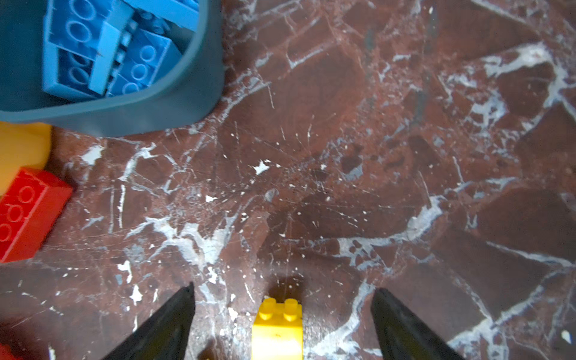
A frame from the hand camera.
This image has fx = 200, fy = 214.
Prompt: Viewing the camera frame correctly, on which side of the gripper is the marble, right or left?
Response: Right.

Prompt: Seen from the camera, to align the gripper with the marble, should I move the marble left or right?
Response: Left.

